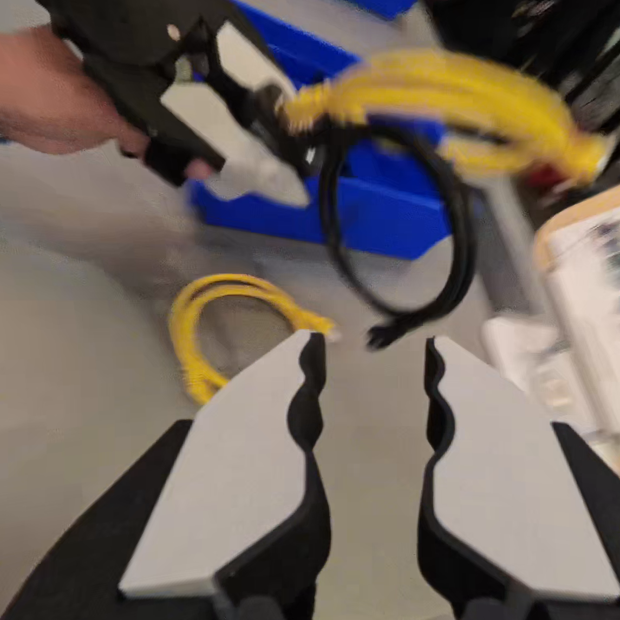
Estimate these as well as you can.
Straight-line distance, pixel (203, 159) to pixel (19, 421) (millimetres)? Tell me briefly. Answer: 208 mm or so.
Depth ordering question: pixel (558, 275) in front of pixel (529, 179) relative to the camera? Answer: Yes
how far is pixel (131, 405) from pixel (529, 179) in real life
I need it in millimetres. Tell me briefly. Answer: Estimated: 2708 mm.
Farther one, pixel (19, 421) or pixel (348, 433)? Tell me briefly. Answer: I think pixel (348, 433).
